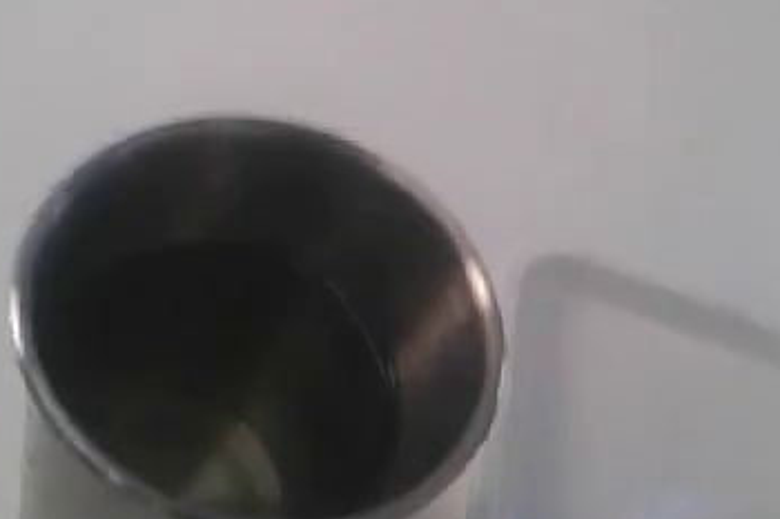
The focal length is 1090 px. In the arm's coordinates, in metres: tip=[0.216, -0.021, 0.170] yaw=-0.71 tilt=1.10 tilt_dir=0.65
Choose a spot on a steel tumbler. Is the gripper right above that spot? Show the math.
Steel tumbler: at (252, 377)
Where the gripper would land: below the picture
Error right in the picture ≈ 0.017 m
Error up in the picture ≈ 0.067 m
Picture right, in the arm's axes = (cos(yaw), sin(yaw)) = (cos(-0.71), sin(-0.71)) = (0.758, -0.652)
Picture up, in the arm's axes = (-sin(yaw), cos(yaw)) = (0.652, 0.758)
Move = error right × picture right + error up × picture up = 0.017 × (0.758, -0.652) + 0.067 × (0.652, 0.758) = (0.057, 0.040) m
Target = tip + move = (0.216, -0.021) + (0.057, 0.040) = (0.273, 0.019) m
Distance to move = √(0.057² + 0.040²) = 0.070 m
Lined up (within 0.02 m)? 0.070 ≥ 0.02, so no
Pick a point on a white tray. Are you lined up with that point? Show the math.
White tray: at (663, 513)
Where the gripper would land: below the picture
Error right in the picture ≈ 0.158 m
Error up in the picture ≈ 0.069 m
Picture right, in the arm's axes = (cos(yaw), sin(yaw)) = (cos(-0.71), sin(-0.71)) = (0.758, -0.652)
Picture up, in the arm's axes = (-sin(yaw), cos(yaw)) = (0.652, 0.758)
Move = error right × picture right + error up × picture up = 0.158 × (0.758, -0.652) + 0.069 × (0.652, 0.758) = (0.165, -0.051) m
Target = tip + move = (0.216, -0.021) + (0.165, -0.051) = (0.381, -0.072) m
Distance to move = √(0.165² + (-0.051)²) = 0.173 m
Lined up (within 0.02 m)? 0.173 ≥ 0.02, so no
